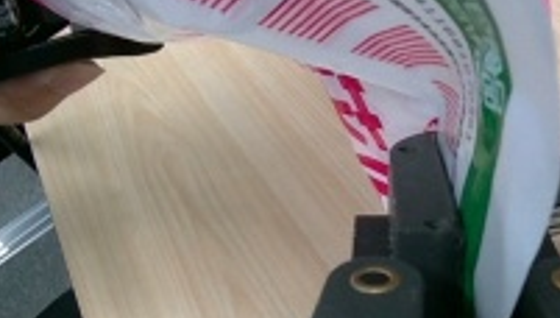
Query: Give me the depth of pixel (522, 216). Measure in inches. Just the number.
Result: 2.7
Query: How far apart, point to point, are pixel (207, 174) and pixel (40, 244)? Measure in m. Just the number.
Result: 1.165
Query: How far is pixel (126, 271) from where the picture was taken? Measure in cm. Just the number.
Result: 31.2
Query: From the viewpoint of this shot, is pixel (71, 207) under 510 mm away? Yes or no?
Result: Yes
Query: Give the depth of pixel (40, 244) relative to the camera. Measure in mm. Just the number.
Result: 1385
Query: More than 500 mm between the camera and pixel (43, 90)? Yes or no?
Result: No
